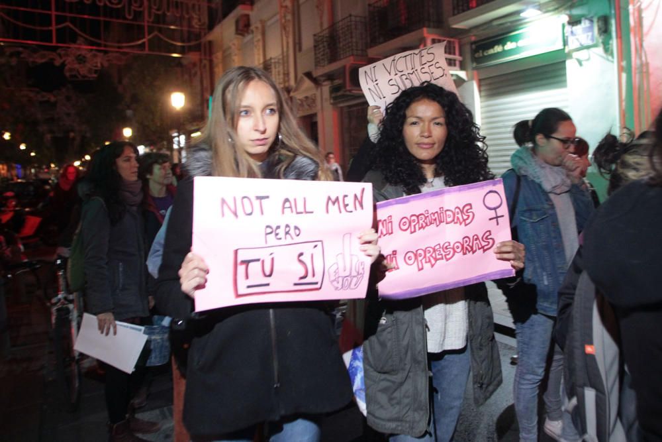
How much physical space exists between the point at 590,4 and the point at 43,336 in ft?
34.9

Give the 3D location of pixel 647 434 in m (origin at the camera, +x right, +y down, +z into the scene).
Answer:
(0.86, 0.58, 1.46)

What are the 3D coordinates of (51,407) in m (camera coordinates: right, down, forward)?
(-2.40, 1.60, 4.65)

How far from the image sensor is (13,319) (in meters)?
7.90

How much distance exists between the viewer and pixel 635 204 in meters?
1.40

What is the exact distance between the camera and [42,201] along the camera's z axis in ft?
73.4

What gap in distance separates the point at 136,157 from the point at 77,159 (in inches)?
2428

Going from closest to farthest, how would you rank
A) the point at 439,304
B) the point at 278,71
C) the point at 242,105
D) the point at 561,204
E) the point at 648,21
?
1. the point at 242,105
2. the point at 439,304
3. the point at 561,204
4. the point at 648,21
5. the point at 278,71

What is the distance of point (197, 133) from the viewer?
2.24 meters

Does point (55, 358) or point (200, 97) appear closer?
point (55, 358)

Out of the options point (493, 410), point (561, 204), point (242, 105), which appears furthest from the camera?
point (493, 410)

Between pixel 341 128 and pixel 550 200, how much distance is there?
1696cm

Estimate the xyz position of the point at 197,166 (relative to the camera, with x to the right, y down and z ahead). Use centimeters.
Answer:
(-48, -20, 197)

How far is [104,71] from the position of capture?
33875 mm

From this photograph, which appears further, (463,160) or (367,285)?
(463,160)

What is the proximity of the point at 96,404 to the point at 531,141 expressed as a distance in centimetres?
410

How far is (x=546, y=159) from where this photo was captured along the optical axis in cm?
332

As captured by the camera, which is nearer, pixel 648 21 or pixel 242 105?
pixel 242 105

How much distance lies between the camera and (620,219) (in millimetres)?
1403

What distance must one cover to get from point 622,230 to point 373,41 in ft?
54.9

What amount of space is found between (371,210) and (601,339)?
0.91 meters

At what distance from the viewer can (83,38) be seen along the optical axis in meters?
13.0

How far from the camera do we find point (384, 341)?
7.85 ft
